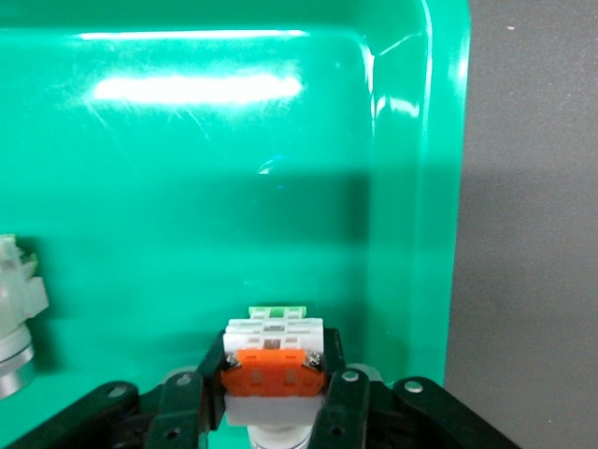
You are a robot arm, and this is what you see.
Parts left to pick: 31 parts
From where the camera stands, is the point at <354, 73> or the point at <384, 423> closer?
the point at <384, 423>
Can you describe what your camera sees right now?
A shiny green plastic tray sits on a plain grey surface, with bright light reflecting off it. At the bottom, black gripper fingers are around a white and orange part with a small green piece on it. Another whitish part with a shiny metallic end is partly visible at the left edge.
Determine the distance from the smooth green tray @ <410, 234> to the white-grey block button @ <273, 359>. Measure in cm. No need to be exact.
7cm
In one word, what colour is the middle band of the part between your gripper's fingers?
Orange
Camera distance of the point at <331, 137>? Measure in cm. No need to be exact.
14cm
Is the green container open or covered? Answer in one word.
Open
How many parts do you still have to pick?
31 parts
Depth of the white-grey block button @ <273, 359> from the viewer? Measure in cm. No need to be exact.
13cm
